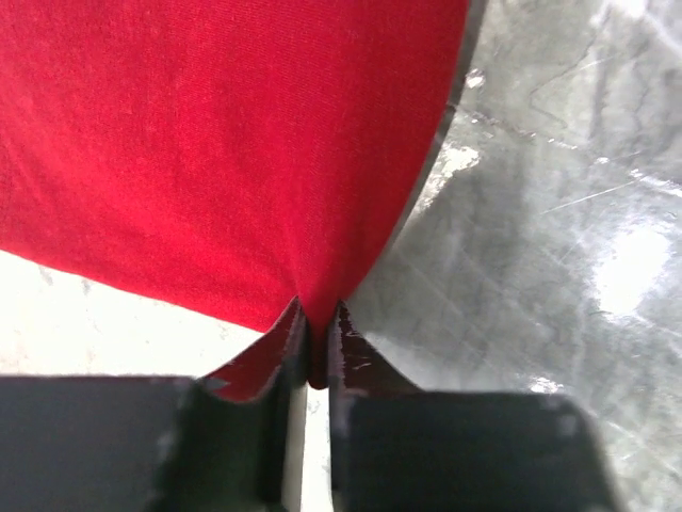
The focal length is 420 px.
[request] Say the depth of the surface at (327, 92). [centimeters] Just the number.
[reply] 12.7
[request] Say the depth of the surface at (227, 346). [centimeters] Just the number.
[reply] 18.6
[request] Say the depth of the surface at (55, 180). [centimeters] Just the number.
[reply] 19.8
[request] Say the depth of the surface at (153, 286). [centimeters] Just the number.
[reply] 19.1
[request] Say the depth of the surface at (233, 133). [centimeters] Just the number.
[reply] 15.0
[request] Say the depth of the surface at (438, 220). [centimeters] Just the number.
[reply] 13.1
